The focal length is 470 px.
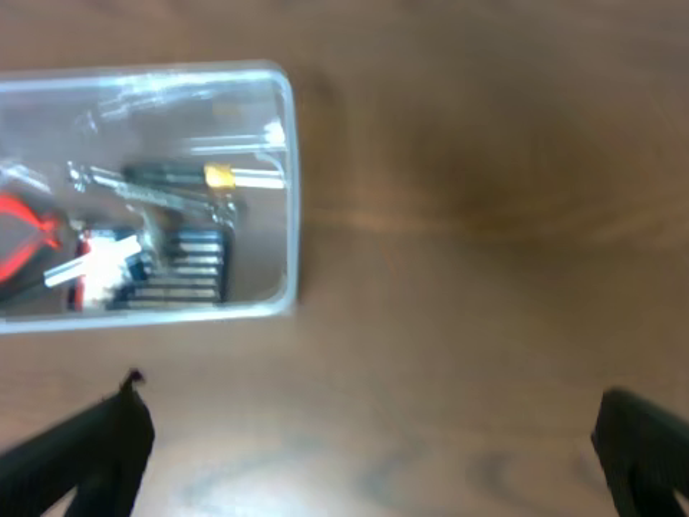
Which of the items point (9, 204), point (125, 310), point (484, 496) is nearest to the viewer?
point (484, 496)

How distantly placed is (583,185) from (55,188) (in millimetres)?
491

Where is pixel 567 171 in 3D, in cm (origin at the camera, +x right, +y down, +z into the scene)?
(21.1, -8.2, 42.7)

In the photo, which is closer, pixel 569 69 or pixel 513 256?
pixel 513 256

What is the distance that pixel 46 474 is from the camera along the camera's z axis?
2.80 inches

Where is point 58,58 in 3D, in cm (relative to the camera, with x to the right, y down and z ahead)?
(-28.7, -20.1, 47.9)

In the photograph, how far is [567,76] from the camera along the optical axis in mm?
452

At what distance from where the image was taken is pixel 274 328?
403 mm

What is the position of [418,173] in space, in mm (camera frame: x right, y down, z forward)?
(70, -80, 433)

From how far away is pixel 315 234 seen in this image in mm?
422

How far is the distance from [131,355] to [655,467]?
0.404 meters

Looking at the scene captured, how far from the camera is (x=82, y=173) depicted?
1.458ft

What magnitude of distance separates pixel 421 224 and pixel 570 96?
20.2 cm

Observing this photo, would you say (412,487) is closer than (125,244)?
Yes

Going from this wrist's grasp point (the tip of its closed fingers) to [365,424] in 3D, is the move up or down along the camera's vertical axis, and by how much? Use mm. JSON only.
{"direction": "down", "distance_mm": 101}

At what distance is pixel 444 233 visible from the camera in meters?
0.417

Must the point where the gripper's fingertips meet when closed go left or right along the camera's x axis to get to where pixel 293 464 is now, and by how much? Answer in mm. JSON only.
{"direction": "left", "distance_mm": 45}

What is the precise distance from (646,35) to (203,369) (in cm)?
54.2

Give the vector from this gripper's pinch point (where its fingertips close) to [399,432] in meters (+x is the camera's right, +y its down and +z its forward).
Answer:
(0.041, 0.107, 0.282)

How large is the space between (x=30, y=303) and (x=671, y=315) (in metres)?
0.557

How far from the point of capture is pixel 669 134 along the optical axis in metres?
0.432

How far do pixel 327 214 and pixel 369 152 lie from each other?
7.3 cm

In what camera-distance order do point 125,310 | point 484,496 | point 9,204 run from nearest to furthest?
1. point 484,496
2. point 125,310
3. point 9,204

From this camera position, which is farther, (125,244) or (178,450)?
(125,244)

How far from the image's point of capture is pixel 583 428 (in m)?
0.370

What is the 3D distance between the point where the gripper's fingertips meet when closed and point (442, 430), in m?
0.309

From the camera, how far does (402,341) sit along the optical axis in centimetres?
39.5
